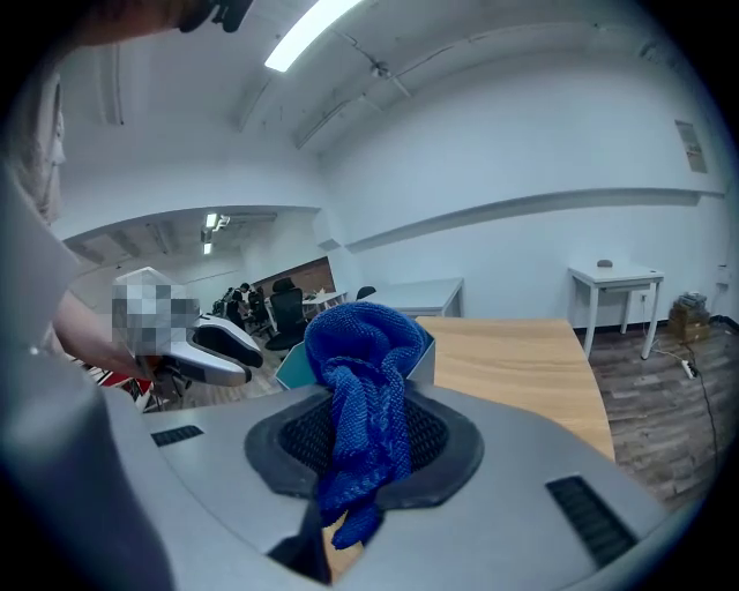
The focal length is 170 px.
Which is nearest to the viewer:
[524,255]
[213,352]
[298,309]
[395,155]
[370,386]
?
[370,386]

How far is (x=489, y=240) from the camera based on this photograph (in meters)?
1.653

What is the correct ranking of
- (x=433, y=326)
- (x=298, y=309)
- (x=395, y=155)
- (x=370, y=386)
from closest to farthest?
(x=370, y=386)
(x=433, y=326)
(x=395, y=155)
(x=298, y=309)

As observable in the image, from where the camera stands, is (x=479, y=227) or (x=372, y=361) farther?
(x=479, y=227)

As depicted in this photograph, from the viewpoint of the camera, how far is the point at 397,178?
1949 mm

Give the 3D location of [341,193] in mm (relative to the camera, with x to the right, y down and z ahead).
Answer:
(-402, -1570, 2505)

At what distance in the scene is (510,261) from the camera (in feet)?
5.133

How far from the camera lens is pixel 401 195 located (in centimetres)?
200.3

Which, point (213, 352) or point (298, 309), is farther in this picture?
point (298, 309)

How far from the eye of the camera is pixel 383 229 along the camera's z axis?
2.295 metres

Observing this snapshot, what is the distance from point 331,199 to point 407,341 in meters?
3.050

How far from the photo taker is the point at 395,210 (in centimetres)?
211.7

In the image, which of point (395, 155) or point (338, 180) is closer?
point (395, 155)

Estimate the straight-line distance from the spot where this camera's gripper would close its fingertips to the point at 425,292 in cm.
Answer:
169.8

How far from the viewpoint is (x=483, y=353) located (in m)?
0.549

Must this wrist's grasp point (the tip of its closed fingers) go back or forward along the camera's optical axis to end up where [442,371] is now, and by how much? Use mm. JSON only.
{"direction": "forward", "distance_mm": 426}

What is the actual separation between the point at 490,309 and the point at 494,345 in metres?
1.610

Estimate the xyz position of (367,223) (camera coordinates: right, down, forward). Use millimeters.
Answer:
(11, -1011, 2411)

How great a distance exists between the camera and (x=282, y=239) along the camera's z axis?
385.5cm

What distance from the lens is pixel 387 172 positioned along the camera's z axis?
199.5cm

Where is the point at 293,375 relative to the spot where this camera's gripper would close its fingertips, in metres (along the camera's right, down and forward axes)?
(-0.120, 0.090, 0.170)

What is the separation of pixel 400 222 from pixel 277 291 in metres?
2.011

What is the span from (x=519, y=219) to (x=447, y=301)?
4.114 feet

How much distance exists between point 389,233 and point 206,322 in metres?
2.376

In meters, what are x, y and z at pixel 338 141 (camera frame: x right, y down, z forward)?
(-0.440, -2.394, 2.223)

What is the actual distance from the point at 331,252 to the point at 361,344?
3036 millimetres

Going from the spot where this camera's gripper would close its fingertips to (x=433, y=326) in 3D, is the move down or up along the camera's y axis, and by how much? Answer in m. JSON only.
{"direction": "down", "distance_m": 0.121}
